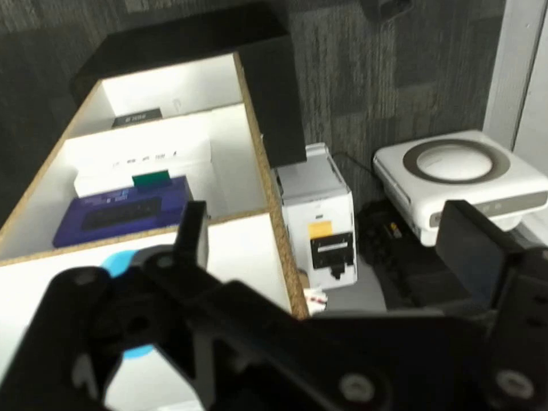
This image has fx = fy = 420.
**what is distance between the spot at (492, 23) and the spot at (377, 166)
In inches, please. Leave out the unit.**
25.1

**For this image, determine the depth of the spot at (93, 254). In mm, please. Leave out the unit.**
416

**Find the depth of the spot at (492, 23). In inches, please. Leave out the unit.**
60.5

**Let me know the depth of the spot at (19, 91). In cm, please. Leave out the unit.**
143.7

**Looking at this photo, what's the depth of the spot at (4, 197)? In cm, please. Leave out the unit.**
164.1

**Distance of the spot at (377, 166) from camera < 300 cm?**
Yes

